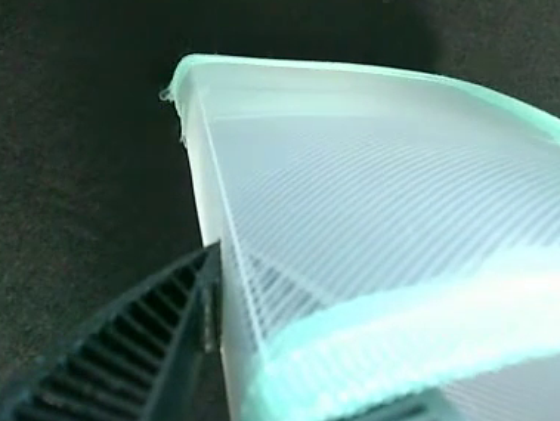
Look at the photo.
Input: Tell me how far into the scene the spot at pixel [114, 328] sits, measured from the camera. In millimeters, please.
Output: 111 millimeters from the camera.
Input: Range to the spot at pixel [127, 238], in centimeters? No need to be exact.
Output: Its depth is about 25 centimeters.
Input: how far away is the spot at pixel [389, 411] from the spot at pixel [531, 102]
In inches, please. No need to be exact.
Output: roughly 9 inches
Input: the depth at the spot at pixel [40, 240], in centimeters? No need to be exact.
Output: Maybe 25 centimeters.
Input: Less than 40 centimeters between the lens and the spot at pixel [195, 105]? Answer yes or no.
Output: yes
